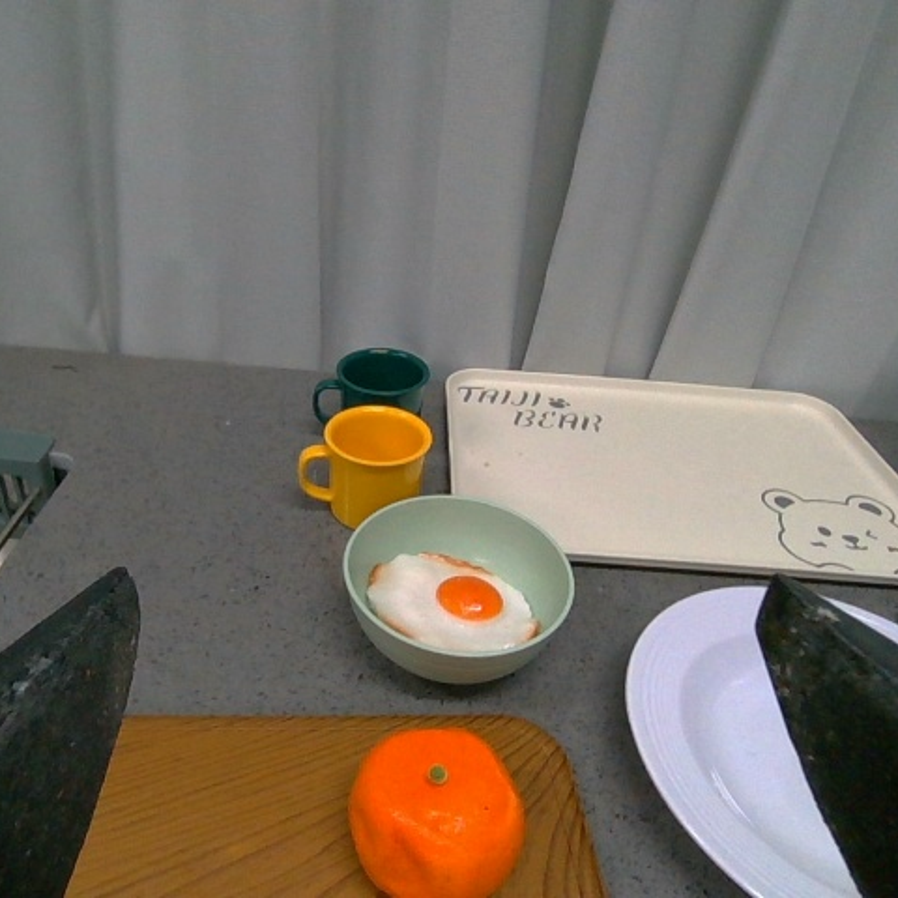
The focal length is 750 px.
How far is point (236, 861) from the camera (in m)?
0.330
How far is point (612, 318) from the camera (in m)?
0.697
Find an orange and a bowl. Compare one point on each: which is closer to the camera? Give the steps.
Orange: pixel (436, 814), depth ≈ 29.5 cm
Bowl: pixel (477, 532), depth ≈ 49.0 cm
Depths: 29.5 < 49.0
Closer to the camera: orange
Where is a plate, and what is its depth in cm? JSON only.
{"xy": [706, 721], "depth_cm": 40.8}
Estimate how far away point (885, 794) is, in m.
0.077
